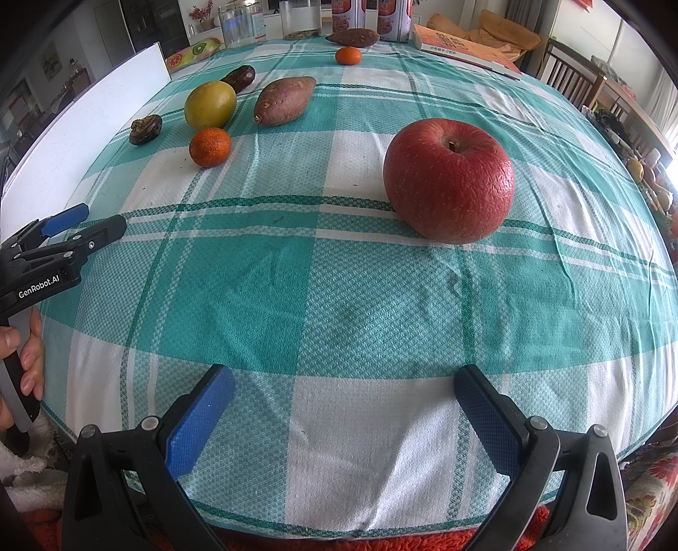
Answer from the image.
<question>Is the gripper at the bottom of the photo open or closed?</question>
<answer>The gripper is open, with a wide gap between its two jaws.</answer>
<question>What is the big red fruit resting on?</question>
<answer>The big red fruit is resting on a checked tablecloth.</answer>
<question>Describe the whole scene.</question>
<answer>A table covered with a teal and white checked cloth holds a large red apple, with small orange fruits, a yellow-green fruit and sweet potatoes further back. Jars, cans and a book or box sit at the far end, with chairs and other furniture beyond. Gripper jaws with blue pads reach in from the bottom, and a hand holds another gripper at the left.</answer>
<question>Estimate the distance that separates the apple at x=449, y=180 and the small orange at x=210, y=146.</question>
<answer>about 154 mm</answer>
